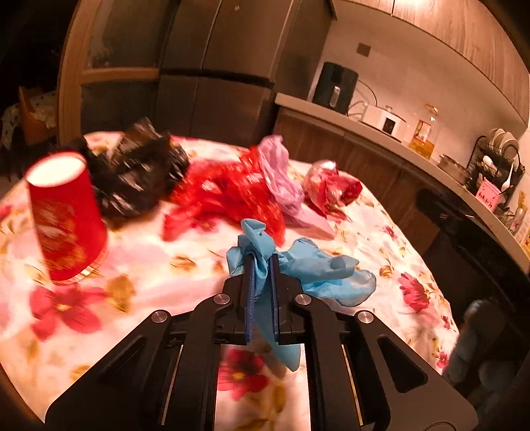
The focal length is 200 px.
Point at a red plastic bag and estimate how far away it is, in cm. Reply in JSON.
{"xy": [225, 196], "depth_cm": 20.8}
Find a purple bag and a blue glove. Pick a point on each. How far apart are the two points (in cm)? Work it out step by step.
Purple bag: pixel (282, 175), depth ≈ 21.7 cm
Blue glove: pixel (317, 269), depth ≈ 11.6 cm
Gap across the image ≈ 7.5 cm
Depth gap = 21.7 − 11.6 = 10.1 cm
Total distance = √(gap across the image² + depth gap²) = √(7.5² + 10.1²) = 12.6 cm
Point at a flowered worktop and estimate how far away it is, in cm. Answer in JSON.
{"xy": [172, 265], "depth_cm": 15.8}
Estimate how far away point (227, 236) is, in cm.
20.4
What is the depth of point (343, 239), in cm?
25.1
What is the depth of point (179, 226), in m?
0.192
